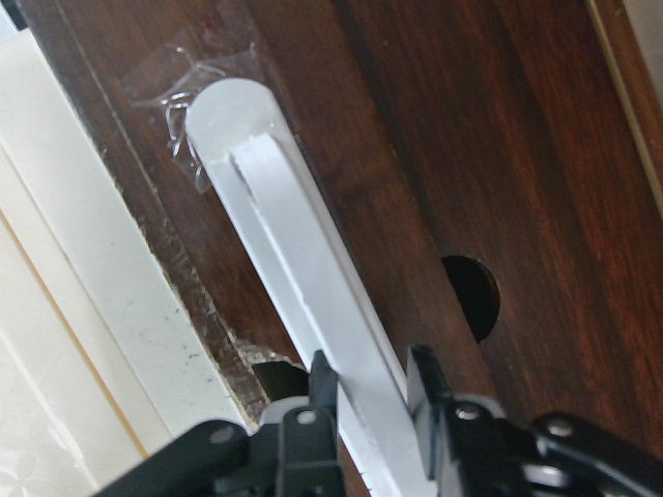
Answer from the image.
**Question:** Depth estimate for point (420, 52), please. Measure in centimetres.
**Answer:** 18.2 centimetres.

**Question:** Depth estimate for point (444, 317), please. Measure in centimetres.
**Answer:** 19.5 centimetres.

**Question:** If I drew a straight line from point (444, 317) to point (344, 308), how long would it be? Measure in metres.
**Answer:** 0.064 metres.

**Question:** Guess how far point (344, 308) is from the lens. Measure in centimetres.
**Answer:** 14.6 centimetres.

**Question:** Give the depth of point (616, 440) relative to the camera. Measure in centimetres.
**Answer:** 9.9 centimetres.

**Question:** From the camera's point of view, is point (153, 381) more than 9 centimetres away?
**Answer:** Yep.

